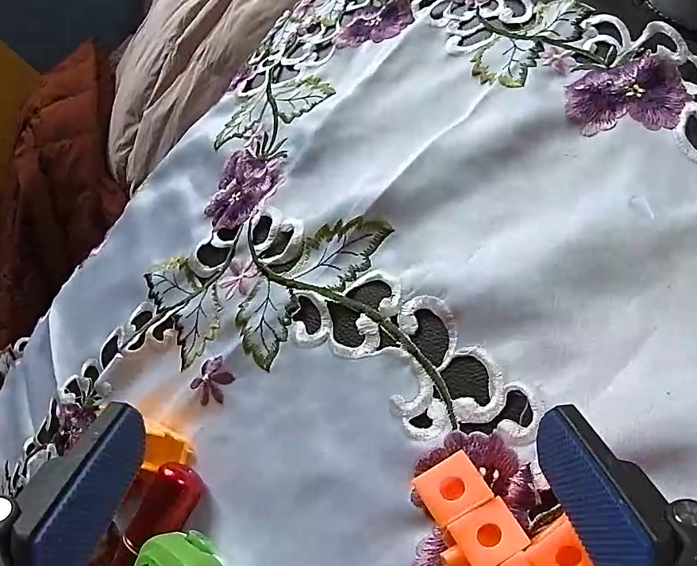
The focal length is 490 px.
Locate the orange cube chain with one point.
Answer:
[505,543]

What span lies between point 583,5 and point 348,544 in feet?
0.945

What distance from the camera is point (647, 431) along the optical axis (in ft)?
0.431

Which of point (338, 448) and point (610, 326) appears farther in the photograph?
point (338, 448)

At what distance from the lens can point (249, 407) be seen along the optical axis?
227mm

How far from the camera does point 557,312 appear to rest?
0.167m

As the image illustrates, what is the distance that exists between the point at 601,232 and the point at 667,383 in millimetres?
64

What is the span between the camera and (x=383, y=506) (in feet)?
0.562

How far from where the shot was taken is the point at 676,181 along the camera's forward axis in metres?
0.157

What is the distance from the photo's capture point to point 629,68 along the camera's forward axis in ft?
0.608

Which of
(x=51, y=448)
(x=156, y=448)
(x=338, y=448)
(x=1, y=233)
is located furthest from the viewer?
(x=1, y=233)

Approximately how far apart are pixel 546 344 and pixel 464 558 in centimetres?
8.0

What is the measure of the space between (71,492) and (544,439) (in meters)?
0.106

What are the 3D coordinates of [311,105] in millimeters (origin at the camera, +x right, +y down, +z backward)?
(-24, -114, -299)

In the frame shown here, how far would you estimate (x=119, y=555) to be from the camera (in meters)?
0.199

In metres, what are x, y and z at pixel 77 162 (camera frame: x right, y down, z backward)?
(-0.337, -0.148, -0.527)

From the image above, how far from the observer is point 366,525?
0.171 meters

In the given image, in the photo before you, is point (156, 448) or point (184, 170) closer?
point (156, 448)
